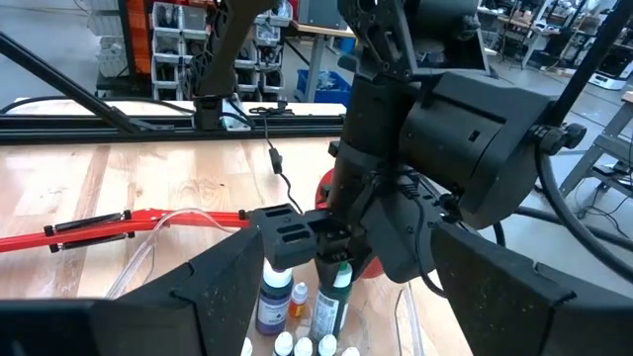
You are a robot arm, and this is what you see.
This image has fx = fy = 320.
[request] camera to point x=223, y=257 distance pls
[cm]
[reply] 7.6cm.
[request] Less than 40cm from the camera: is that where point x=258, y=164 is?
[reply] No.
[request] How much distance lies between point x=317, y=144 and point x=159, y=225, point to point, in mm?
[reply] 396mm.
